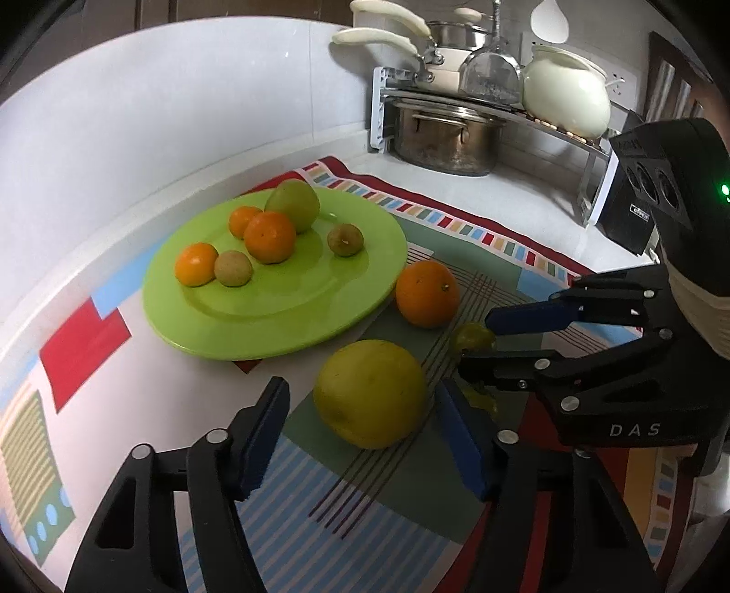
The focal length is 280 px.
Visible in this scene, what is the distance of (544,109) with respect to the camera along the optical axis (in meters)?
0.255

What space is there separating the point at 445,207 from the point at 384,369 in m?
0.260

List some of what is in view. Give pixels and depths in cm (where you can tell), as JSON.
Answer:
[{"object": "small green fruit", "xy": [472, 337], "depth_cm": 14.6}, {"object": "green plate", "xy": [292, 314], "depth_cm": 17.2}, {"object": "white pot", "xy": [566, 93]}, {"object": "large yellow fruit", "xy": [372, 392], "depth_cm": 10.3}, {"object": "rack", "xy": [456, 95], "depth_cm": 31.8}]

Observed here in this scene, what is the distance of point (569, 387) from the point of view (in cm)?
8.1

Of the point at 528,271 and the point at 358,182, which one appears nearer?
the point at 528,271

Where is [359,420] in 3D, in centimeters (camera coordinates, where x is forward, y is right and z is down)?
(10.1, -0.1, 4.2)

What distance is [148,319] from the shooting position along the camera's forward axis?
15.1 centimetres

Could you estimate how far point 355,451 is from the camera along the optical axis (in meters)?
0.125

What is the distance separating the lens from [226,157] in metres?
0.268

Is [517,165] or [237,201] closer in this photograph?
[237,201]

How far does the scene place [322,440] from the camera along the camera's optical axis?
0.128 meters

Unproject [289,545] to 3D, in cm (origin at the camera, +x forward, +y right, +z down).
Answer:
(9.0, -3.3, 10.7)

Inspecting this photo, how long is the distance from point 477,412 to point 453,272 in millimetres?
155

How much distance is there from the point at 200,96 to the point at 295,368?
29.2 cm

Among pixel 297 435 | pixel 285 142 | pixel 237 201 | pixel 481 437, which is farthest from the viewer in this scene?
pixel 285 142

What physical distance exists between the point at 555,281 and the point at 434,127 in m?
0.291

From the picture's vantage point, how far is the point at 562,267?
0.238 m

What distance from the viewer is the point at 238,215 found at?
0.223 meters
